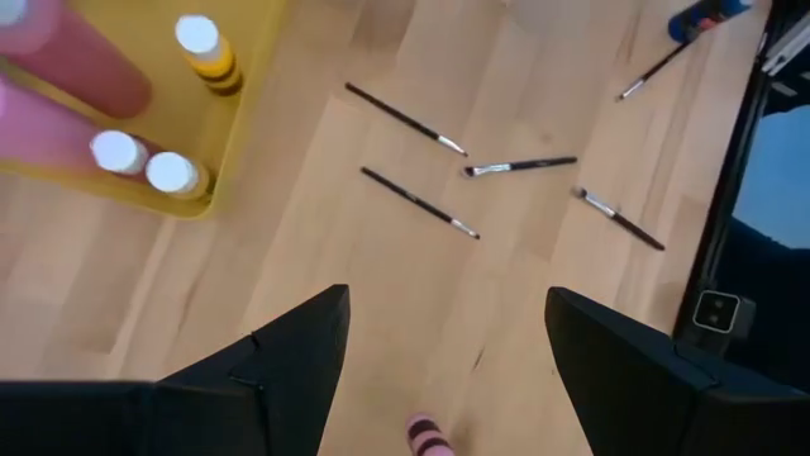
Prompt: If you compare how far the white cap @ [119, 151] and the yellow tray @ [195, 122] are from the gripper's fingertips, which one is closer?
A) the white cap
B) the yellow tray
Response: A) the white cap

Prompt: Seen from the camera, does the pink bottle @ [52, 43] appear farther or closer than the yellow tray @ [195, 122]?
A) closer
B) farther
Response: A) closer

Prompt: Does the small yellow bottle @ [206, 46] lie to the left of the gripper?
A) No
B) Yes
Response: B) Yes

Prompt: The small yellow bottle @ [206, 46] remains still. In the picture, must the yellow tray @ [195, 122] travel down or up to get to it?
A) down
B) up
Response: B) up

Prompt: Which vertical direction in the image should the gripper move in to avoid contact with the pink bottle @ [52, 43]?
A) up
B) down
Response: B) down

